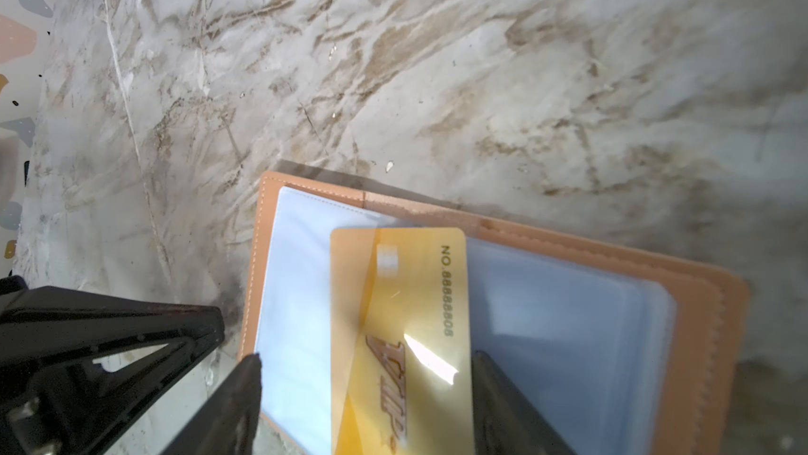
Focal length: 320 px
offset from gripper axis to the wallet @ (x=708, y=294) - right by 78 millimetres, then up by 35 millimetres
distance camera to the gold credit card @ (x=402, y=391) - 101 millimetres
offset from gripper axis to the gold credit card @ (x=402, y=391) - right by 11 millimetres, then down by 11 millimetres
